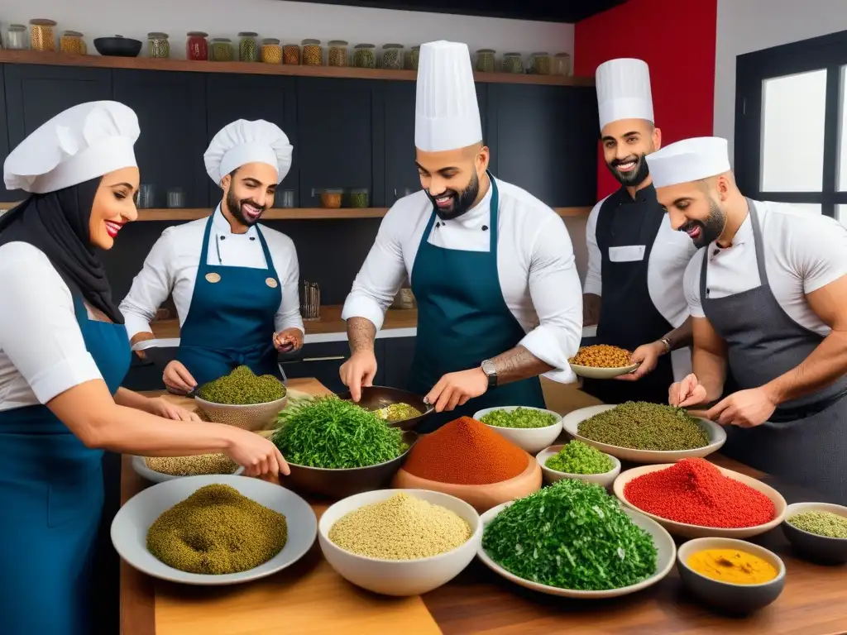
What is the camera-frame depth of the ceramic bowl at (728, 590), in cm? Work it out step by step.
Edges: (676, 555), (782, 591)
Physical size parallel to the image plane: about 17.4 cm
Size in pixels = sqrt((782 - 676)^2 + (591 - 555)^2) = 112 px
Focal length: about 800 px
Distance from the camera = focal length * physical size / size in pixels = 800 * 17.4 / 112 = 124.3 cm
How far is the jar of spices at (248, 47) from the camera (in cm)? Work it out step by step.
Edges: (248, 31), (248, 62)
Physical size parallel to the image plane: about 17.2 cm
Size in pixels = 62 - 31 = 31 px
Distance from the camera = focal length * physical size / size in pixels = 800 * 17.2 / 31 = 443.9 cm
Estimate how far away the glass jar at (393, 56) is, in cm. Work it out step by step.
Edges: (392, 43), (392, 69)
Physical size parallel to the image plane: about 15.8 cm
Size in pixels = 69 - 43 = 26 px
Distance from the camera = focal length * physical size / size in pixels = 800 * 15.8 / 26 = 486.2 cm
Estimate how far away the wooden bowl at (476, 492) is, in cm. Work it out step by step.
Edges: (393, 486), (541, 472)
Physical size parallel to the image plane: about 29.4 cm
Size in pixels = sqrt((541 - 393)^2 + (486 - 472)^2) = 149 px
Distance from the camera = focal length * physical size / size in pixels = 800 * 29.4 / 149 = 157.9 cm
